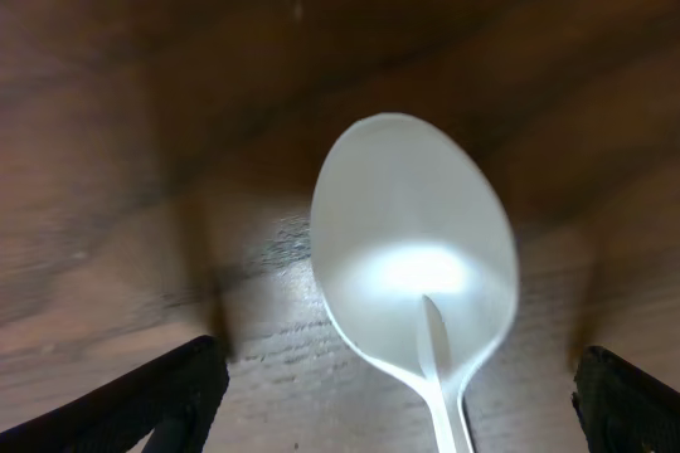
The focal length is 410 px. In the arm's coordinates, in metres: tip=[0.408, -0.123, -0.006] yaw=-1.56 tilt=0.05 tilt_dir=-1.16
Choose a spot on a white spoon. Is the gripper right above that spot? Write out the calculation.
White spoon: pixel (417, 272)
Going straight down, the gripper lands at: (397, 374)
Error right in the image ~ 0.003 m
Error up in the image ~ 0.028 m
Image right, in the arm's axes = (cos(yaw), sin(yaw)) = (cos(-1.56), sin(-1.56)) = (0.011, -1.000)
Image up, in the arm's axes = (-sin(yaw), cos(yaw)) = (1.000, 0.011)
Move = error right * image right + error up * image up = 0.003 * (0.011, -1.000) + 0.028 * (1.000, 0.011) = (0.028, -0.003) m
Goal = tip + move = (0.408, -0.123) + (0.028, -0.003) = (0.436, -0.126) m
Length of the move = sqrt(0.028**2 + (-0.003)**2) = 0.028 m
Lined up (within 0.02 m)? 0.028 >= 0.02, so no
